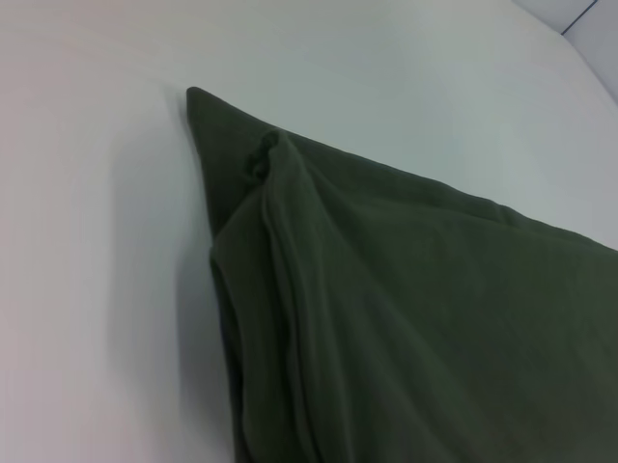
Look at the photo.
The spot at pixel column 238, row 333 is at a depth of 22.3 cm.
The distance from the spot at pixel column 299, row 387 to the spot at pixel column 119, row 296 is 7.3 cm.
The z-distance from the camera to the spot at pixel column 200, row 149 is 28.3 cm.
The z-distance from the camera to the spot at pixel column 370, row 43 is 49.4 cm.
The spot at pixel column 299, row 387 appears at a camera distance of 21.5 cm.
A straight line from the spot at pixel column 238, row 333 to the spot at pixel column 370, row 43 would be 34.4 cm long.
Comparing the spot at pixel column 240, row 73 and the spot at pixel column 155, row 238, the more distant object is the spot at pixel column 240, row 73.
